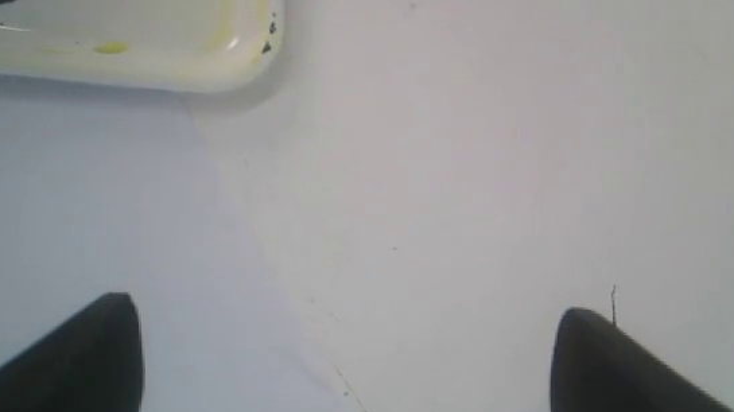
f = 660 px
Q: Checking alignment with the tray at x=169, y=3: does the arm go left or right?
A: Left
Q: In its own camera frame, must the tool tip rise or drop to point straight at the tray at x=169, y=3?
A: Up
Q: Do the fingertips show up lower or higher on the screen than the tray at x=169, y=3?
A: Lower
